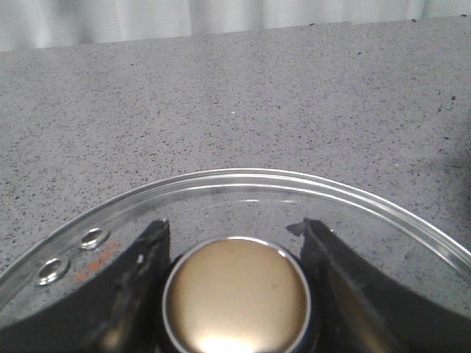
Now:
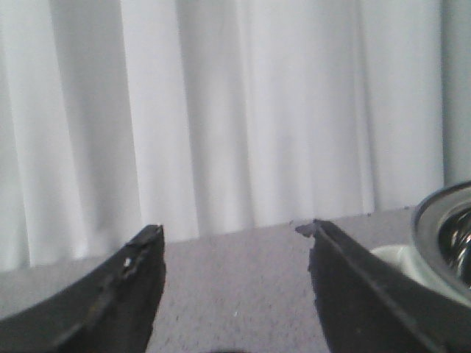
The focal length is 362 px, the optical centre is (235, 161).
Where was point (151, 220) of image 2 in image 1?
[129, 5]
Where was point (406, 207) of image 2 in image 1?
[464, 15]
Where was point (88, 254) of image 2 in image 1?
[52, 44]
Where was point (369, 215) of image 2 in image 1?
[414, 20]
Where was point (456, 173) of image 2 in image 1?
out of view
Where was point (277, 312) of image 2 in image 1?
[287, 116]
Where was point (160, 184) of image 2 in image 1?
out of view
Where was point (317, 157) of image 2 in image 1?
out of view
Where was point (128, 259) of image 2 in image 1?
on the gripper
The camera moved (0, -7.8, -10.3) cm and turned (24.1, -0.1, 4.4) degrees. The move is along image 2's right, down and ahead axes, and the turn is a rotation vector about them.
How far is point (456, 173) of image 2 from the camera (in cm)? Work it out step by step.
In image 1: out of view, so can't triangulate
Depth ≈ 61.3 cm
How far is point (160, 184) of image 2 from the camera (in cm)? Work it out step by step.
In image 1: out of view, so can't triangulate
Depth ≈ 58.2 cm
